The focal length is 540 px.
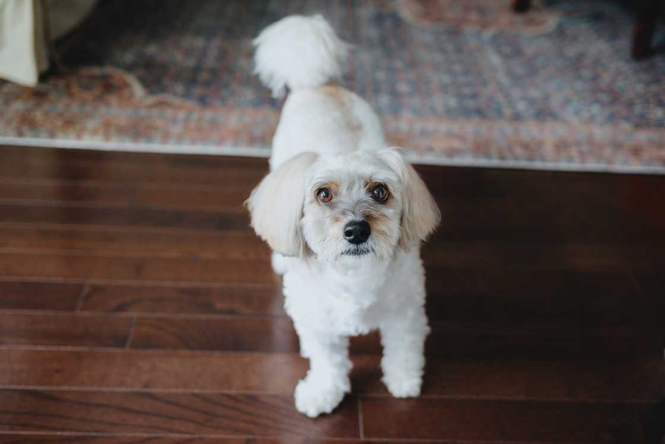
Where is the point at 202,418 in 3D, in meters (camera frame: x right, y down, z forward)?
(-0.34, 0.52, 1.43)

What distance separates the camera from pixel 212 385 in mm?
1503

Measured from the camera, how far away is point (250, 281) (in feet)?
5.95

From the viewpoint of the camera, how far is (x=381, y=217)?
45.5 inches

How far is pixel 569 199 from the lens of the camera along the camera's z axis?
2.22m

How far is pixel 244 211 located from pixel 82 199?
64cm

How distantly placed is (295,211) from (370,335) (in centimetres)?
64

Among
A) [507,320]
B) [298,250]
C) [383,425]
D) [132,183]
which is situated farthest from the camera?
[132,183]

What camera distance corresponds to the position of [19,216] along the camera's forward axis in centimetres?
201

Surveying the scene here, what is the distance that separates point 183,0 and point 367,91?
1753 mm

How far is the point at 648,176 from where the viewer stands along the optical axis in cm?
235

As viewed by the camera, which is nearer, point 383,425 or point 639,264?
point 383,425

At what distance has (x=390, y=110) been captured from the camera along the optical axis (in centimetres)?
271

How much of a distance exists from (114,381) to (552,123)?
225cm

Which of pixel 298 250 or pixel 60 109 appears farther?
pixel 60 109

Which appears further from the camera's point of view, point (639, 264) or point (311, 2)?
point (311, 2)

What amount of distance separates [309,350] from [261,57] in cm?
99

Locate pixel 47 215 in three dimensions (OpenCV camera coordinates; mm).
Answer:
(-1065, -26, 2029)

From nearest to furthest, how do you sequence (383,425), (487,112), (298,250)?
(298,250)
(383,425)
(487,112)

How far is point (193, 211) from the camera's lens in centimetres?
210

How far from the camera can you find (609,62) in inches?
126

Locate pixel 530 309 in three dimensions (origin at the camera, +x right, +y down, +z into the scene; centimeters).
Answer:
(64, 28, 175)

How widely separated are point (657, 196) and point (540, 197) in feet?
1.65
